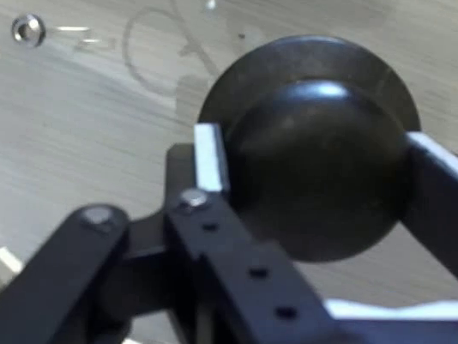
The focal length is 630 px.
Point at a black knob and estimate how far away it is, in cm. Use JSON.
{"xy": [320, 171], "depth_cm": 14.4}
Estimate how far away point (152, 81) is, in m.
0.267
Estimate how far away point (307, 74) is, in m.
0.155
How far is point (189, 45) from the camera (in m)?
0.262
